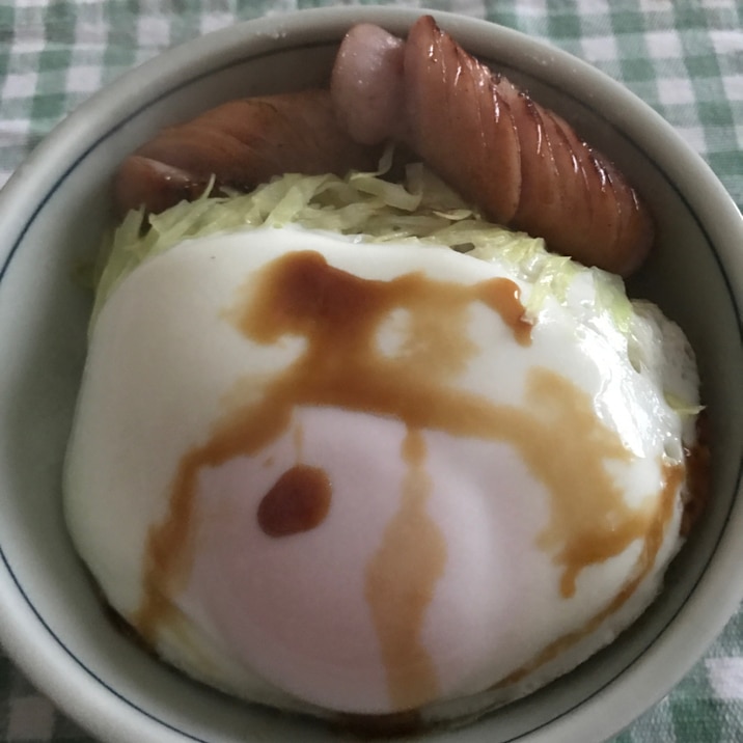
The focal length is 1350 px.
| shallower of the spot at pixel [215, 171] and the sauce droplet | the sauce droplet |
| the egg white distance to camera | 207 mm |
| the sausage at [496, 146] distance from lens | 233 mm |
